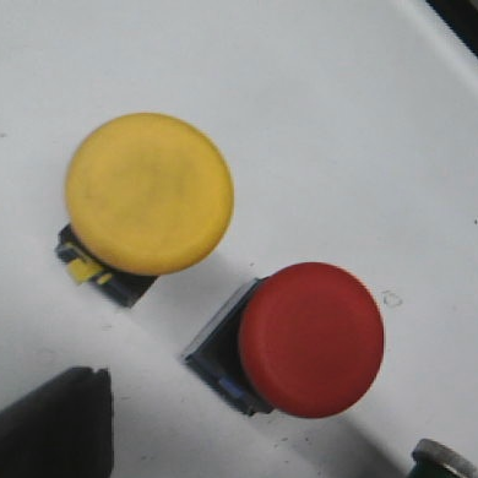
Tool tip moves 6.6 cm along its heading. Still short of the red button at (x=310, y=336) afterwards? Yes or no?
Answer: no
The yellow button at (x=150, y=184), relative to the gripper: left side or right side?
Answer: left
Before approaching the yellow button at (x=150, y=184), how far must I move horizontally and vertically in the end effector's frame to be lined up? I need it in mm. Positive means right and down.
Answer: [-38, -41]
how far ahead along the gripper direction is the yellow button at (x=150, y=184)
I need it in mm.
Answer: 41
